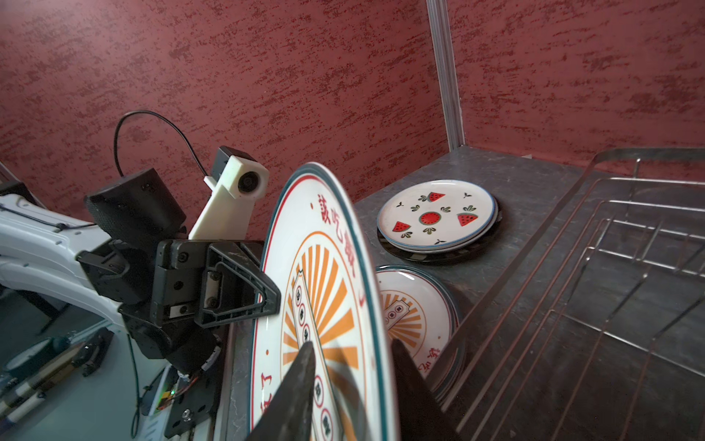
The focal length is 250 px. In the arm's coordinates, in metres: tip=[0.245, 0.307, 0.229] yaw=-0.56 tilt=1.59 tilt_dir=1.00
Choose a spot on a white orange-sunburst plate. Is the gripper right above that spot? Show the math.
White orange-sunburst plate: at (317, 262)
Spot straight below the gripper: (345, 355)
Error right in the picture ≈ -0.010 m
Error up in the picture ≈ 0.043 m
Picture right, in the arm's axes = (cos(yaw), sin(yaw)) = (cos(-0.56), sin(-0.56)) = (0.847, -0.531)
Picture up, in the arm's axes = (-sin(yaw), cos(yaw)) = (0.531, 0.847)
Move = error right × picture right + error up × picture up = -0.010 × (0.847, -0.531) + 0.043 × (0.531, 0.847) = (0.014, 0.042) m
Goal = tip + move = (0.245, 0.307) + (0.014, 0.042) = (0.259, 0.349) m
Distance to move = √(0.014² + 0.042²) = 0.044 m
Lined up (within 0.02 m)? 0.044 ≥ 0.02, so no
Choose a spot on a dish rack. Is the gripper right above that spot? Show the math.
Dish rack: at (584, 331)
Spot straight below the gripper: (345, 355)
Error right in the picture ≈ 0.193 m
Error up in the picture ≈ 0.118 m
Picture right, in the arm's axes = (cos(yaw), sin(yaw)) = (cos(-0.56), sin(-0.56)) = (0.847, -0.531)
Picture up, in the arm's axes = (-sin(yaw), cos(yaw)) = (0.531, 0.847)
Move = error right × picture right + error up × picture up = 0.193 × (0.847, -0.531) + 0.118 × (0.531, 0.847) = (0.226, -0.003) m
Goal = tip + move = (0.245, 0.307) + (0.226, -0.003) = (0.471, 0.304) m
Distance to move = √(0.226² + (-0.003)²) = 0.226 m
Lined up (within 0.02 m)? 0.226 ≥ 0.02, so no
